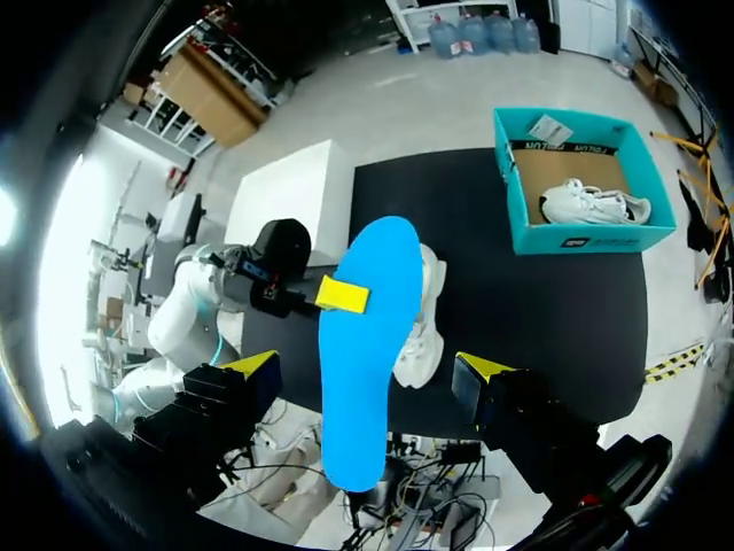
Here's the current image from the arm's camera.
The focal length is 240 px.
distance from the surface at (510, 344) to the surface at (475, 417) = 0.434 m
the surface at (453, 431) camera range = 0.423 m
true distance the surface at (161, 258) to the surface at (453, 431) = 2.059 m
the surface at (475, 417) z distance from camera = 0.077 m
nearer of the surface at (161, 258) and the surface at (399, 204) = the surface at (399, 204)
less depth (the surface at (382, 103) vs the surface at (286, 447)) = the surface at (286, 447)
